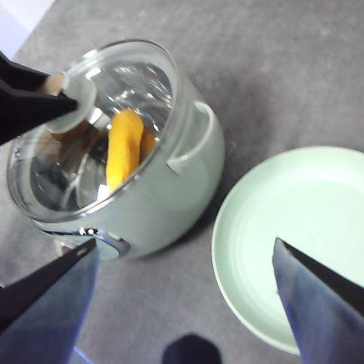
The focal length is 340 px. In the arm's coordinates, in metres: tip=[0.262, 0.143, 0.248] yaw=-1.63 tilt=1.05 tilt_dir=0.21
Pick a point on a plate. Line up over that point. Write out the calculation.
Plate: pixel (316, 228)
Going straight down, the gripper lands at: (289, 345)
Gap right in the image ~ 0.045 m
Gap up in the image ~ 0.109 m
Image right, in the arm's axes = (cos(yaw), sin(yaw)) = (cos(-1.63), sin(-1.63)) = (-0.059, -0.998)
Image up, in the arm's axes = (-sin(yaw), cos(yaw)) = (0.998, -0.059)
Move = gap right * image right + gap up * image up = 0.045 * (-0.059, -0.998) + 0.109 * (0.998, -0.059) = (0.106, -0.051) m
Target = tip + move = (0.262, 0.143) + (0.106, -0.051) = (0.368, 0.092) m
Length of the move = sqrt(0.106**2 + (-0.051)**2) = 0.118 m
Lined up already (within 0.02 m)? 0.118 >= 0.02, so no
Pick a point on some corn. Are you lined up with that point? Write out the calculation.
Corn: pixel (123, 148)
Going straight down, the gripper lands at: (289, 345)
Gap right in the image ~ -0.146 m
Gap up in the image ~ 0.214 m
Image right, in the arm's axes = (cos(yaw), sin(yaw)) = (cos(-1.63), sin(-1.63)) = (-0.059, -0.998)
Image up, in the arm's axes = (-sin(yaw), cos(yaw)) = (0.998, -0.059)
Move = gap right * image right + gap up * image up = -0.146 * (-0.059, -0.998) + 0.214 * (0.998, -0.059) = (0.222, 0.133) m
Target = tip + move = (0.262, 0.143) + (0.222, 0.133) = (0.484, 0.276) m
Length of the move = sqrt(0.222**2 + 0.133**2) = 0.259 m
Lined up (within 0.02 m)? 0.259 >= 0.02, so no
